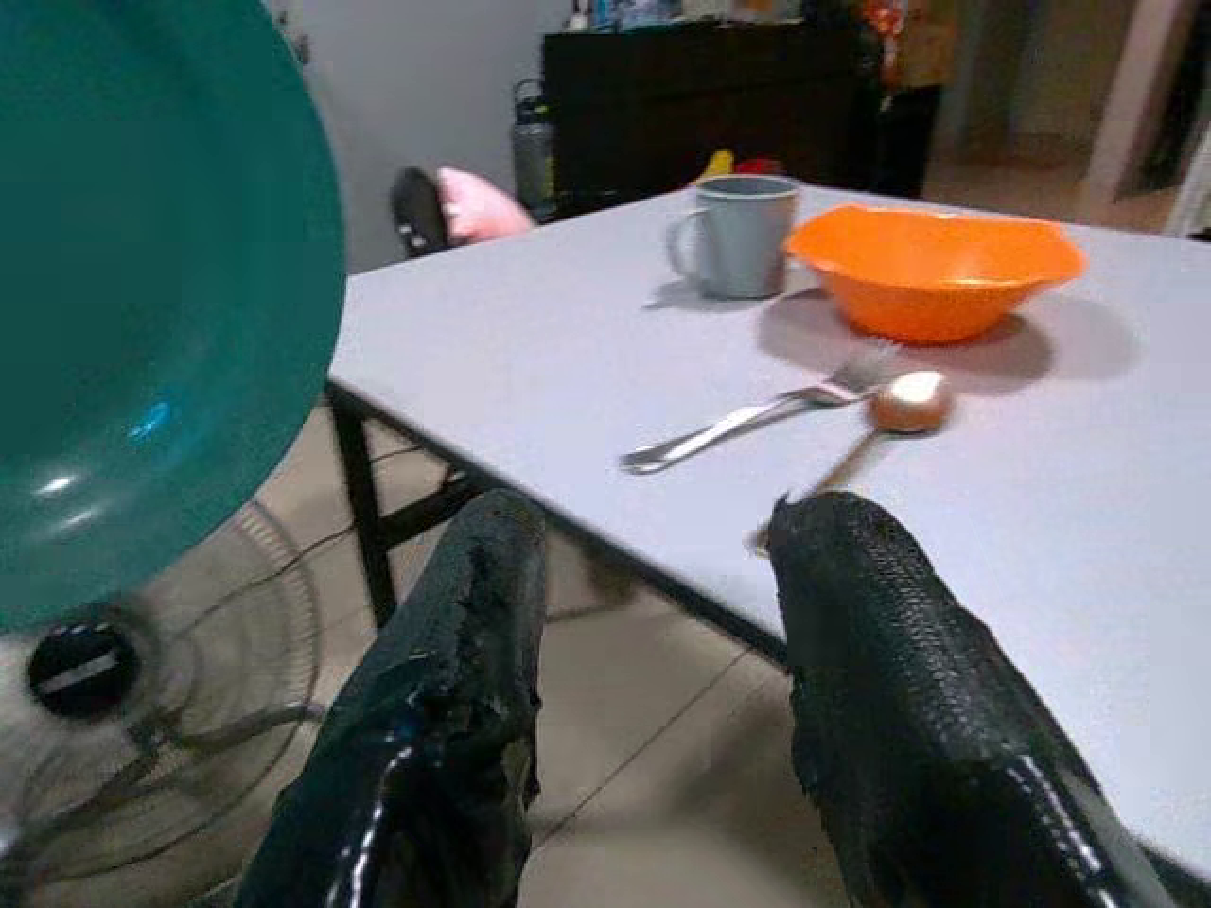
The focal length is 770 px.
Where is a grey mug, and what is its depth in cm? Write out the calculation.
Position in the image: (740, 235)
Edges: (689, 237), (786, 237)
Size in the image = 786 - 689 = 97 px
Real size ~ 7.1 cm
Depth = focal length * real size / size in the image = 770 * 7.1 / 97 = 56.4 cm
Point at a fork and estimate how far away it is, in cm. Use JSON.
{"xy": [818, 394], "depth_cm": 43.2}
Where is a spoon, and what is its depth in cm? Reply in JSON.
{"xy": [878, 422], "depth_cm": 40.1}
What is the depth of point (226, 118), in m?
0.237
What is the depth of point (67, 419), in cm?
24.9
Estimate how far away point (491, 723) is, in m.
0.064
